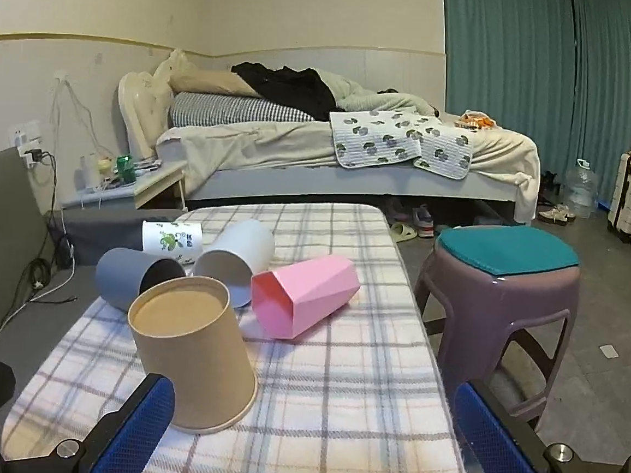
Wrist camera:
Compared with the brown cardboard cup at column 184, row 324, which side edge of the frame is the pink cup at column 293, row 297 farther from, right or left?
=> left
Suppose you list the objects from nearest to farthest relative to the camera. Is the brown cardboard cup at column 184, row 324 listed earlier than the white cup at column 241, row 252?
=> yes
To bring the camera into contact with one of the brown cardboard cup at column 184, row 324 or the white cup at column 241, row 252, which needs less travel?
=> the brown cardboard cup
